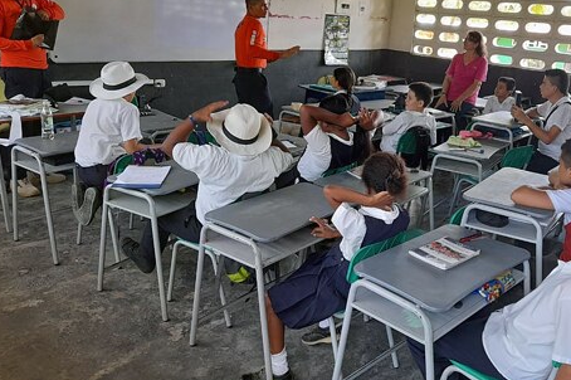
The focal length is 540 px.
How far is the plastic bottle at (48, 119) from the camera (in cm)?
337.7
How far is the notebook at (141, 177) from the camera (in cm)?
271.7
